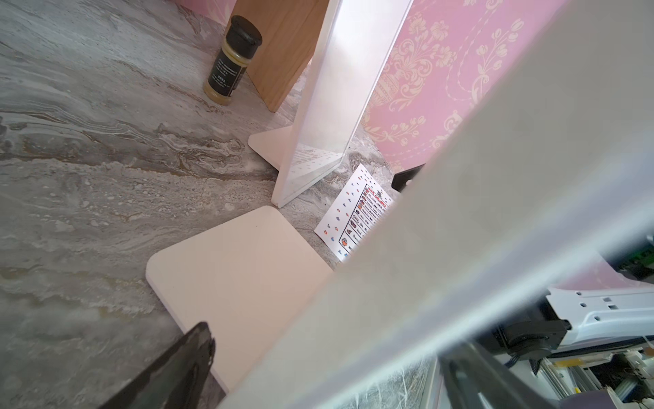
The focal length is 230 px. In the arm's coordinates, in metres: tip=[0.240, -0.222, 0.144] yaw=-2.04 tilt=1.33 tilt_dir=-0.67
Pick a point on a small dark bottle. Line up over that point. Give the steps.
Small dark bottle: at (242, 41)
Where the gripper would land: (208, 382)
Error right in the image ≈ -0.101 m (as if seen from straight overhead; perspective puts the point's pixel right of the landing spot)
Error up in the image ≈ 0.304 m
Image right, in the arm's axes = (cos(yaw), sin(yaw)) = (cos(-2.04), sin(-2.04)) = (-0.452, -0.892)
Image up, in the arm's axes = (-sin(yaw), cos(yaw)) = (0.892, -0.452)
Move = error right · image right + error up · image up = -0.101 · (-0.452, -0.892) + 0.304 · (0.892, -0.452) = (0.317, -0.047) m
Target = tip + move = (0.240, -0.222) + (0.317, -0.047) = (0.557, -0.269) m
Length of the move = √(0.317² + (-0.047)²) = 0.320 m
Already lined up (within 0.02 m)? 0.320 ≥ 0.02, so no
